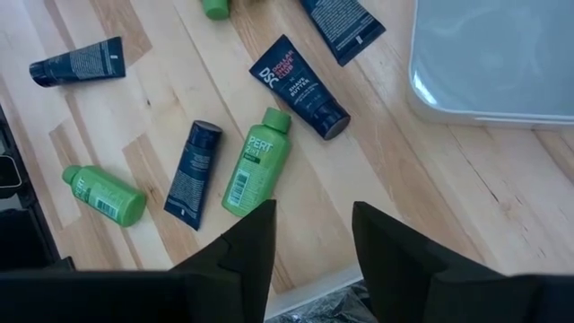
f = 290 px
Query: From the fingertips, how far forward (along the gripper axis) is the green bottle located at [265, 149] (mm)? Return JSON.
Result: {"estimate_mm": 140}
Query: Estimate how much forward motion is left before the fingertips draw level with the dark navy shave-butter tube located at [188, 191]. Measure in mm. Return JSON.
Result: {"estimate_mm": 157}
Query: Is the pointing axis of your fingers within 50 millimeters of the dark navy shave-butter tube located at [188, 191]? Return JSON.
Result: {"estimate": false}
Query: Measure the sideways offset of the green bottle located at [265, 149] from the jaws. Measure in mm. Return JSON. Count right as positive.
Result: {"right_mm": -30}
